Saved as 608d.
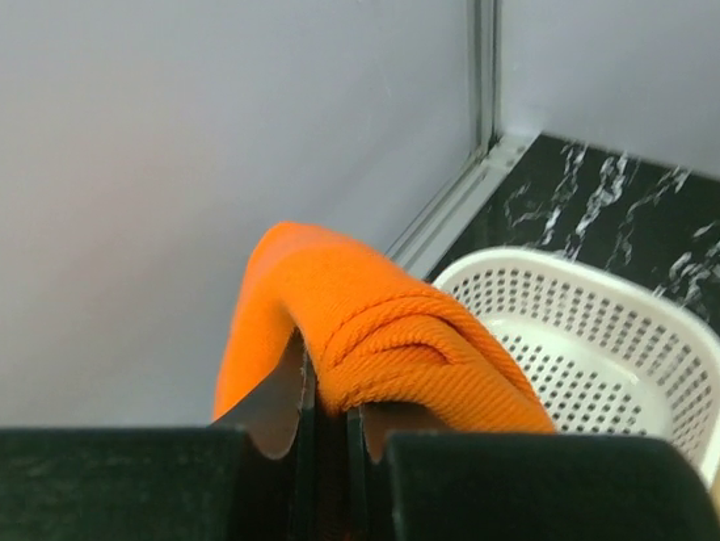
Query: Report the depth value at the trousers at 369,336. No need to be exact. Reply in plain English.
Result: Looks like 96 mm.
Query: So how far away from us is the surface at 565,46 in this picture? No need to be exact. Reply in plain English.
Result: Estimated at 605 mm.
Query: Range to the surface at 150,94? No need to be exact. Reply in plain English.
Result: I'd estimate 340 mm.
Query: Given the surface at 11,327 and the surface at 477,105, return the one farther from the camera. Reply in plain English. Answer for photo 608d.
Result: I think the surface at 477,105.
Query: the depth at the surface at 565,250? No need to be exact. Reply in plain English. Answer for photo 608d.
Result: I'd estimate 575 mm.
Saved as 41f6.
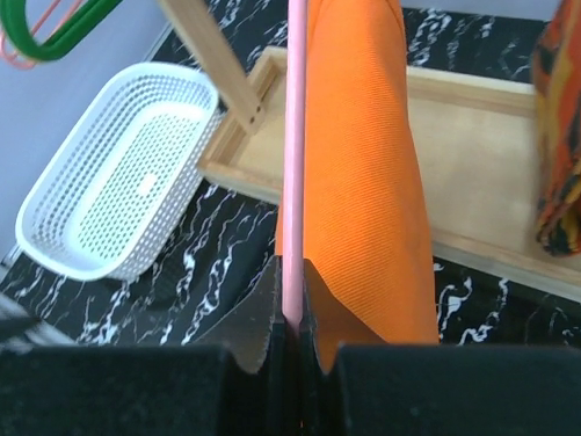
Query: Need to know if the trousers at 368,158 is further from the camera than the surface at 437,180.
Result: no
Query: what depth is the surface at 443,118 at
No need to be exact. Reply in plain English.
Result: That's 627 mm.
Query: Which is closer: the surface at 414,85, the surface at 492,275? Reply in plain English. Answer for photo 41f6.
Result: The surface at 492,275 is in front.
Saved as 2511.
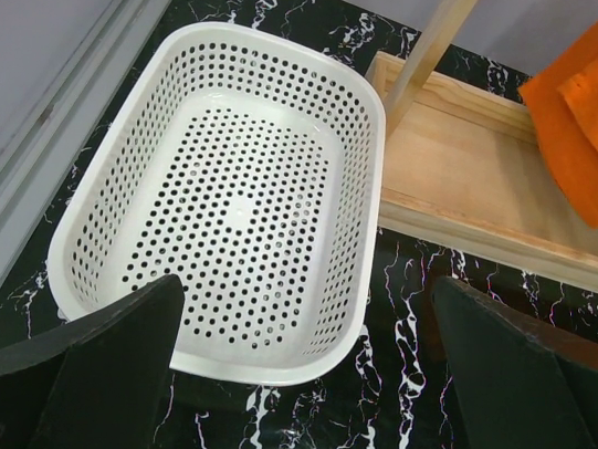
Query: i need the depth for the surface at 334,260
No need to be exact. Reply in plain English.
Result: I'd estimate 430 mm.
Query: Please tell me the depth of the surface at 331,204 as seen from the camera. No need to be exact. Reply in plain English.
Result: Roughly 487 mm.
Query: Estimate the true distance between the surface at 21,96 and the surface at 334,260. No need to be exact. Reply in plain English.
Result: Looks like 378 mm.
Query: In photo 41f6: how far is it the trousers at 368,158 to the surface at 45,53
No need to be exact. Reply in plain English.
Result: Roughly 298 mm in a straight line.
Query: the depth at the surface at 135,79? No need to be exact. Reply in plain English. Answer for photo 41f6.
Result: That's 775 mm.
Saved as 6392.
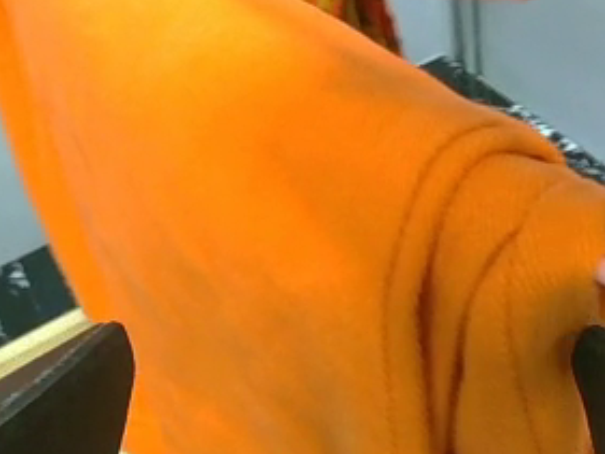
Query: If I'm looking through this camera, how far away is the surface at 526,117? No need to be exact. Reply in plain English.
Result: Depth: 847 mm.
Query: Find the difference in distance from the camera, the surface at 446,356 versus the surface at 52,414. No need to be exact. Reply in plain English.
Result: The surface at 446,356 sits 30 mm further back.
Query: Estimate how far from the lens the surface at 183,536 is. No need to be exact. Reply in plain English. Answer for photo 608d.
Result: About 30 mm.
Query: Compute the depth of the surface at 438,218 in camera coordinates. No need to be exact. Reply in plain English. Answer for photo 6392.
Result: Roughly 141 mm.
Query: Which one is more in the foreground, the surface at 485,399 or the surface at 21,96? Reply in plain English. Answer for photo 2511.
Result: The closer one is the surface at 485,399.
